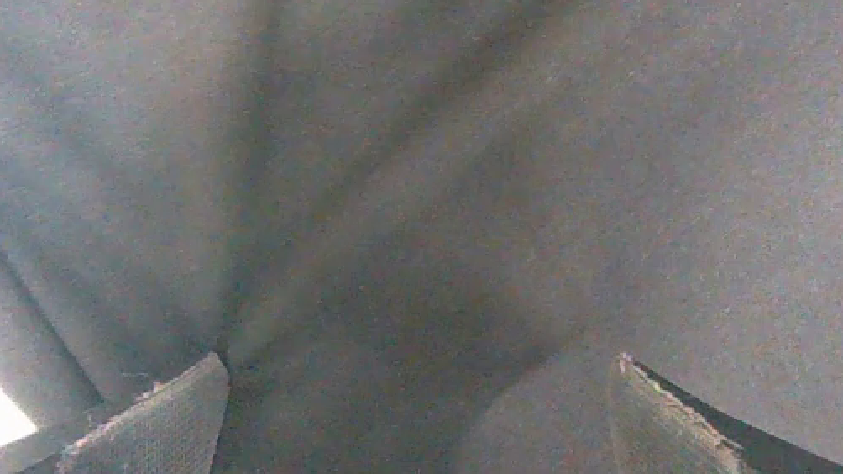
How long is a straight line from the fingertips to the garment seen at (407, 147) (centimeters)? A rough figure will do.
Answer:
5
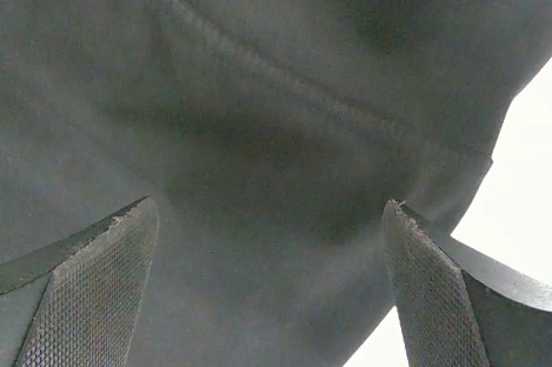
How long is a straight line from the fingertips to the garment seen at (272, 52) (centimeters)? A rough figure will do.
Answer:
5
